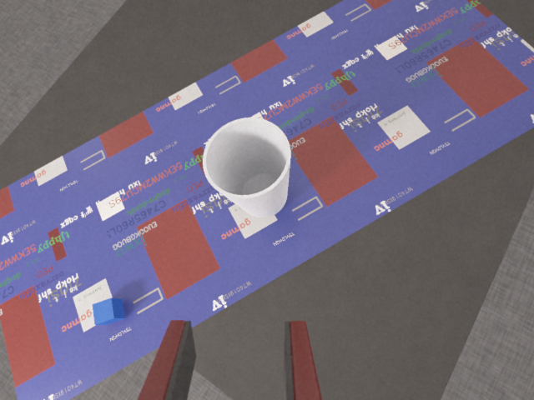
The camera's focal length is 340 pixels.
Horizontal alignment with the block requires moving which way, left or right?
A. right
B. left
B
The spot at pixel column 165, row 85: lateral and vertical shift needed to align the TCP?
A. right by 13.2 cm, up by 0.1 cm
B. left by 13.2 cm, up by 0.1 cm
B
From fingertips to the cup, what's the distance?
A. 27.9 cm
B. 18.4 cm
A
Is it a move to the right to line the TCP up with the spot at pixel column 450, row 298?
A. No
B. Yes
B
